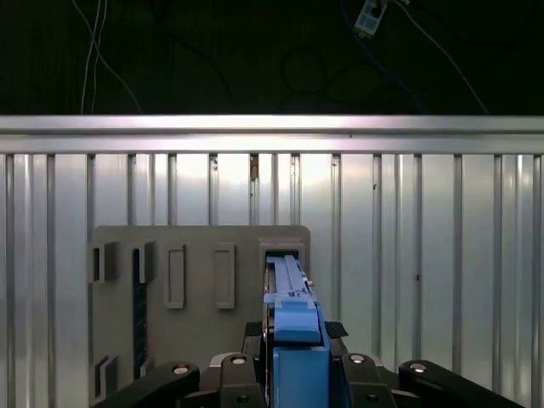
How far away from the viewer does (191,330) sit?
0.32m

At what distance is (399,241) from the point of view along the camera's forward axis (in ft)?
1.08

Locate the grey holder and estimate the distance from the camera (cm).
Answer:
(196,288), 31.9 cm

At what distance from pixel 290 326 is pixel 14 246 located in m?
0.33

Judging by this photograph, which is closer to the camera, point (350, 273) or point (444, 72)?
point (350, 273)

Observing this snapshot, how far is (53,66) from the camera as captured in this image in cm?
116.1

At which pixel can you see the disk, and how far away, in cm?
(293,322), 12.7 cm

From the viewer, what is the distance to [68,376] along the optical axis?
1.079 ft

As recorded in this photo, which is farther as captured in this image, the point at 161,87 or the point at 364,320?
the point at 161,87

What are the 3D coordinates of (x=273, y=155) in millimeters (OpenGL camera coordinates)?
(3, 51, -330)

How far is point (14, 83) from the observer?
1163mm

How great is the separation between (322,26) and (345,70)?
0.549ft

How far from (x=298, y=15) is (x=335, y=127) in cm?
99.7

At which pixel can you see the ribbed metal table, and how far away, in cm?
(425, 254), 32.9 cm

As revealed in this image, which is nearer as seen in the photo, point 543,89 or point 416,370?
point 416,370

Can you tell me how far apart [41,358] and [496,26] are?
1505mm

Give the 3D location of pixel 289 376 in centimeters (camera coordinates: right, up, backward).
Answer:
(0.7, -6.1, -12.2)

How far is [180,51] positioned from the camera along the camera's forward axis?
1148 mm

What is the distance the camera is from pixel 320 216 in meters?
0.33

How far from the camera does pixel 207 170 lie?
32.9 cm
